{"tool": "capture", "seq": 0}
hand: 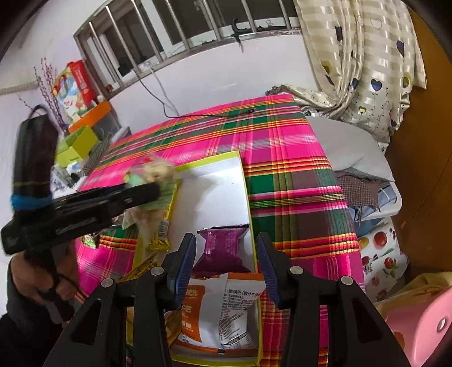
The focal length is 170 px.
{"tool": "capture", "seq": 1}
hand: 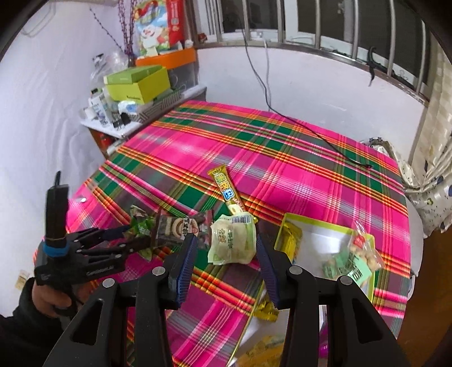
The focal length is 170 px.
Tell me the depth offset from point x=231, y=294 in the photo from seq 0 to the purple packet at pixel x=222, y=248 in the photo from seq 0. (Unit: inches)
My estimate is 2.2 inches.
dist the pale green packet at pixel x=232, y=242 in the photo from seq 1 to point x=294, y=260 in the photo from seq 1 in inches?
The distance is about 3.5 inches.
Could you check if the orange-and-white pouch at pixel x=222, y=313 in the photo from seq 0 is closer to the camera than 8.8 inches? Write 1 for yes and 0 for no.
1
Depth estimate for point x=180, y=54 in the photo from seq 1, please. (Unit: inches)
Its depth is about 21.9 inches.
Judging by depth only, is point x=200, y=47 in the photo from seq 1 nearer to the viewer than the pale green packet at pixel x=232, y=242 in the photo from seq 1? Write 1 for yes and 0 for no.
0
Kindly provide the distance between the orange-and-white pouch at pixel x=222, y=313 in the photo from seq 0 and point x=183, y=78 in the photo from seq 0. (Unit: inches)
It's about 32.1 inches.
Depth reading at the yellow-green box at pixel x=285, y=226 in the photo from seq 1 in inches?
About 8.7 inches from the camera.
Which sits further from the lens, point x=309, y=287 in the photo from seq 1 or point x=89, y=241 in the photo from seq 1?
Point x=89, y=241 in the photo from seq 1 is further.
